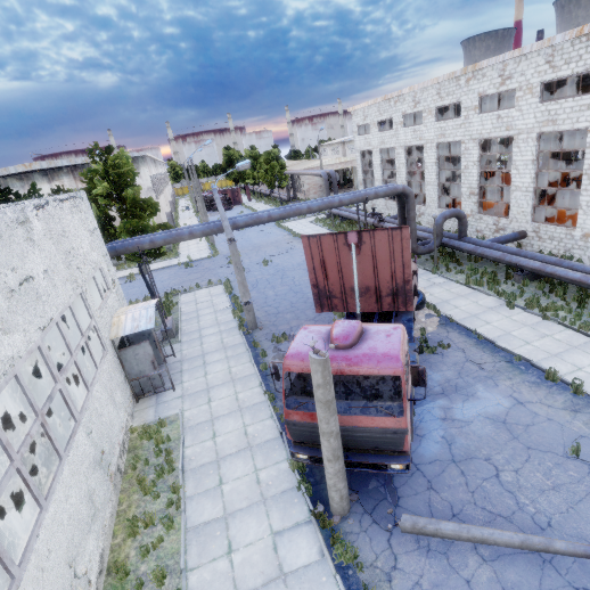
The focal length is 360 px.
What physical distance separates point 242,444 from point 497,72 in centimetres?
2489

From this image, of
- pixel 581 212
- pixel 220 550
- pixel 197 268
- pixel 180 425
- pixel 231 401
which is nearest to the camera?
pixel 220 550

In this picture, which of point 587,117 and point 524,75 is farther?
point 524,75

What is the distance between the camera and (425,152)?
1170 inches

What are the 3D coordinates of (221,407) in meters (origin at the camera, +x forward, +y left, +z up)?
(13.46, 2.66, -4.10)

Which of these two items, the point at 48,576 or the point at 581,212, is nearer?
the point at 48,576

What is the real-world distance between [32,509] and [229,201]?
2395 inches

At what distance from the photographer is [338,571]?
761 centimetres

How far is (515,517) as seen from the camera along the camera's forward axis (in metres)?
7.88

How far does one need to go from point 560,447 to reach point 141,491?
11325 millimetres

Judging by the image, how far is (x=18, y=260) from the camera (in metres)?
8.65

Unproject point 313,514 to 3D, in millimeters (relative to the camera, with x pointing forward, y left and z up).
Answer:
(8677, -463, -5224)

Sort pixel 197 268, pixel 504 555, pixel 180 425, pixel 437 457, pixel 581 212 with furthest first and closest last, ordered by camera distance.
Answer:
pixel 197 268
pixel 581 212
pixel 180 425
pixel 437 457
pixel 504 555

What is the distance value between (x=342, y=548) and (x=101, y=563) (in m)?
5.53

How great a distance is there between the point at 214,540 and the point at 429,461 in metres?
5.76

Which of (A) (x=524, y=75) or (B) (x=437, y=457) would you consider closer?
(B) (x=437, y=457)

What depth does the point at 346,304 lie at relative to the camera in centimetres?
1142

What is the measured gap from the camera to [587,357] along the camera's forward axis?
12305mm

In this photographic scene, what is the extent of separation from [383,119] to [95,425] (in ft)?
113

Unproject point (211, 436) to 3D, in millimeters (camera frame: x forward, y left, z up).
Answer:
(12112, 2729, -4660)

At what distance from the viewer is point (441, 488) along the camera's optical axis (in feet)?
29.1

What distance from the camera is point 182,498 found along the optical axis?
390 inches

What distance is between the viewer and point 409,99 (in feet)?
98.2
